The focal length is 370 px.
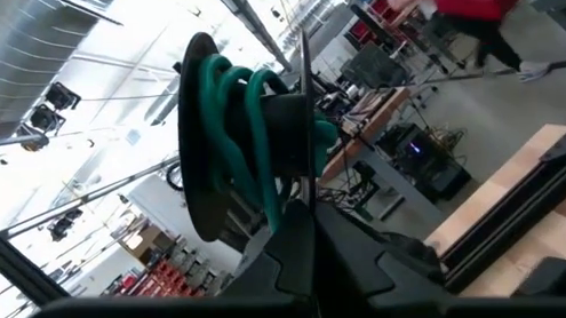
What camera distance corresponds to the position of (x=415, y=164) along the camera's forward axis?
2.51 m

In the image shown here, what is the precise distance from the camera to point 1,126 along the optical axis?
2669 mm

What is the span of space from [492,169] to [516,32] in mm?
2308

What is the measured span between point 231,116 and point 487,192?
2.162ft

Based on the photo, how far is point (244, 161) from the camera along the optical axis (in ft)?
0.38

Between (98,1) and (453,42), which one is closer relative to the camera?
(98,1)

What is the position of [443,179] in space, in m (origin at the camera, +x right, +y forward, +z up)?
(1.071, 2.480, -0.133)

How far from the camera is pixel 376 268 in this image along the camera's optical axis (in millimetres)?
65

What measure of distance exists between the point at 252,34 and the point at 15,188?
3.25 metres

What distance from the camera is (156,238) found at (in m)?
5.21

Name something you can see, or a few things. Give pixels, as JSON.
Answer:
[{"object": "green cord", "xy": [241, 130]}, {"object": "spool", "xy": [302, 121]}]

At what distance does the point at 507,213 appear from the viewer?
54.4 cm

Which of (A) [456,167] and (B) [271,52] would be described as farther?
(B) [271,52]

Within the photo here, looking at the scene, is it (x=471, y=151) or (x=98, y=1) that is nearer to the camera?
(x=98, y=1)

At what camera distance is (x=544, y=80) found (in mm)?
2561

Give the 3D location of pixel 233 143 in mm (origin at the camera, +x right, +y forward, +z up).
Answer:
(-15, 112, 5)

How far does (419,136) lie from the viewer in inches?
98.80

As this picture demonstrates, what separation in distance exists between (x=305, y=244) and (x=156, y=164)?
5.38 meters
